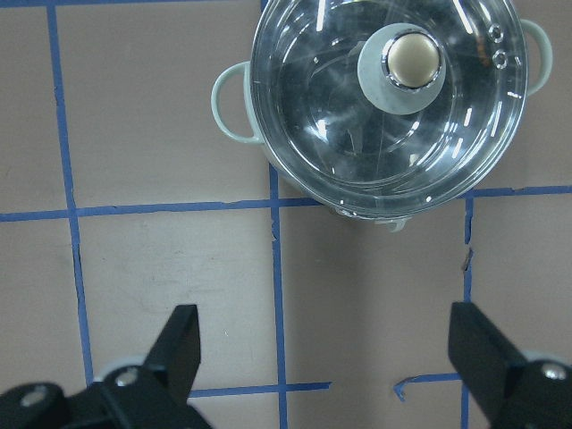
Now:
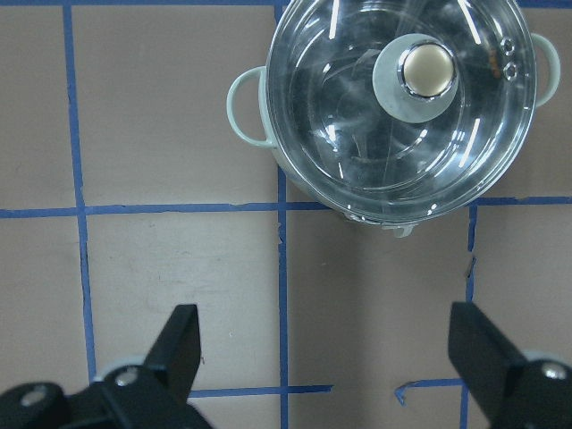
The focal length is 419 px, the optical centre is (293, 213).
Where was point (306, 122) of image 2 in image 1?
[294, 118]
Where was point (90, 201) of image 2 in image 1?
[81, 203]
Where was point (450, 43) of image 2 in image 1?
[437, 32]
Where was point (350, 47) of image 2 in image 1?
[337, 40]
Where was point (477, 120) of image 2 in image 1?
[469, 110]
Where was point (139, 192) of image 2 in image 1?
[130, 193]
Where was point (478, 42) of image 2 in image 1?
[468, 30]
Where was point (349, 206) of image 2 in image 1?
[341, 201]
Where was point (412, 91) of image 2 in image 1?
[397, 82]
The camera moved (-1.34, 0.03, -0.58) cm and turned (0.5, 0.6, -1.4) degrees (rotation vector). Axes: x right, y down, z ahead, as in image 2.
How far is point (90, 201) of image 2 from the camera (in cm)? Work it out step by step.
Match in image 1: (81, 203)
Lens distortion: small
With the camera's turn undone = (81, 203) rotated by (-0.5, -0.6, 1.4) degrees = (76, 201)
Shift in x = 76 - 90 = -14 px
Pixels from centre = 76 - 293 = -217 px
Depth = (focal length * move right - pixels from centre * move ahead) / shift = (419 * (-1.34) - (-217) * (-0.58)) / (-14) = (-561.46 - 125.86) / (-14) = -687.32 / (-14) = 49.1 cm
